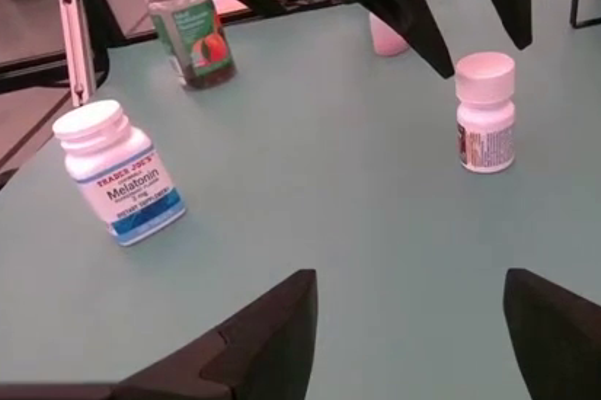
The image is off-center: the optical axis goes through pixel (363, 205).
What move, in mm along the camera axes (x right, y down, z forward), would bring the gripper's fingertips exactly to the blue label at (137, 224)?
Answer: -157, -7, 193
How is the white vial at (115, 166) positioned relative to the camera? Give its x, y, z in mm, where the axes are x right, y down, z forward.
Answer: -149, -24, 281
